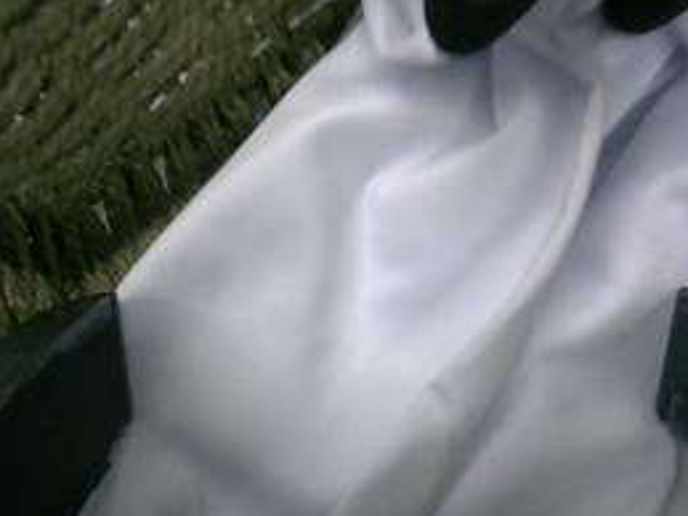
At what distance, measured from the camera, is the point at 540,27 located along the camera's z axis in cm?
9.4

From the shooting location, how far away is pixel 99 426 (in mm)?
85

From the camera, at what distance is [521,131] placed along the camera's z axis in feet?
0.314

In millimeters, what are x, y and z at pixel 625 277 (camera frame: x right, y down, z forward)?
(45, 3, 91)

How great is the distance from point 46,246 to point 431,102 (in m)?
0.106

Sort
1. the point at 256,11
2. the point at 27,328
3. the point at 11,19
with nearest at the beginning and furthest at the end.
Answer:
the point at 27,328 → the point at 11,19 → the point at 256,11

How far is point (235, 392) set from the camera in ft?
0.328

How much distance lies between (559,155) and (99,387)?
0.081m

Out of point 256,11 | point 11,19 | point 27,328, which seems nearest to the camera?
point 27,328

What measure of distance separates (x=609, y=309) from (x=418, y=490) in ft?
0.137

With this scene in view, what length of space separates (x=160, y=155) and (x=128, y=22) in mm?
39

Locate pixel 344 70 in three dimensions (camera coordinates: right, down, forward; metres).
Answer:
(0.000, -0.032, 0.101)

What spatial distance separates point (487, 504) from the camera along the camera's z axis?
0.094 metres

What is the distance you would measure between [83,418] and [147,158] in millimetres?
87

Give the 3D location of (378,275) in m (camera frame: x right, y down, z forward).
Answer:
(0.006, 0.003, 0.099)

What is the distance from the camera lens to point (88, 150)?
14.2 centimetres

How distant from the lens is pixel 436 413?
0.293 feet

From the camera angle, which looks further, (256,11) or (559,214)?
(256,11)

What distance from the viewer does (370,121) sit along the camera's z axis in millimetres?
99

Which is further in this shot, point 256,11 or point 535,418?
point 256,11

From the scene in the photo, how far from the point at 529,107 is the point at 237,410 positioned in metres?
0.071

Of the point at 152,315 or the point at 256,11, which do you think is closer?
the point at 152,315

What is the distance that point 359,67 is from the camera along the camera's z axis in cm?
10.0
